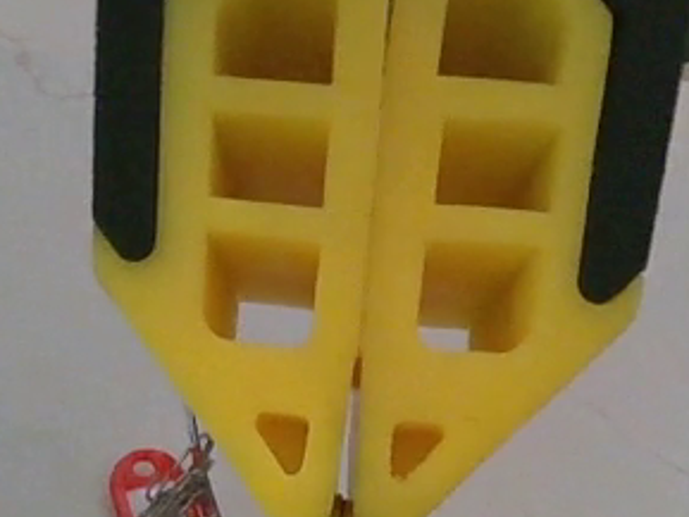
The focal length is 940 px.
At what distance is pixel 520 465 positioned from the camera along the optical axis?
0.329 m

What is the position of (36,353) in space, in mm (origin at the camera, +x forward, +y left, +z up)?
(296, 98, -31)

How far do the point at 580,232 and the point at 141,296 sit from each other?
1.59 inches

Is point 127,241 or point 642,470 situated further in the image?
point 642,470

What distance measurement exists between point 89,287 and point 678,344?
0.858 feet

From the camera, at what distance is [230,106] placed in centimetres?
8.4

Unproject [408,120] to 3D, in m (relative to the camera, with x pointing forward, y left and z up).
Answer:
(0.085, -0.006, 0.012)

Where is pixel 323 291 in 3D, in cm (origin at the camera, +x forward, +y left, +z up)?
(8.5, 0.2, -0.3)

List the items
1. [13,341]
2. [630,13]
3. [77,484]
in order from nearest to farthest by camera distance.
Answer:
1. [630,13]
2. [77,484]
3. [13,341]

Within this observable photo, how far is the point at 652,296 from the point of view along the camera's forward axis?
0.452 m

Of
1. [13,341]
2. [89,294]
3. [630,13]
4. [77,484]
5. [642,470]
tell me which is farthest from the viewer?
[642,470]

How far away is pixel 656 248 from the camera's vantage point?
49.5 centimetres

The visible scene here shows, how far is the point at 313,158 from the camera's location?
8.9 centimetres

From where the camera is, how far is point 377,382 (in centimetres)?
8.7

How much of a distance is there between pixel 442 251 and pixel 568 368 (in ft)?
0.053

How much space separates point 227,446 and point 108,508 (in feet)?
0.616

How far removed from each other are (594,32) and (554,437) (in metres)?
0.282

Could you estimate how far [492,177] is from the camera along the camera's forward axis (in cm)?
9.1

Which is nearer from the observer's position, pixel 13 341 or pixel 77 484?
pixel 77 484

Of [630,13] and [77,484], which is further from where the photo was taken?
[77,484]

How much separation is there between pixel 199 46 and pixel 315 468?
0.131ft

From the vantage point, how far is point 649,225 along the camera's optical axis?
86 millimetres

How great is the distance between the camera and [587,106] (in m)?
0.084
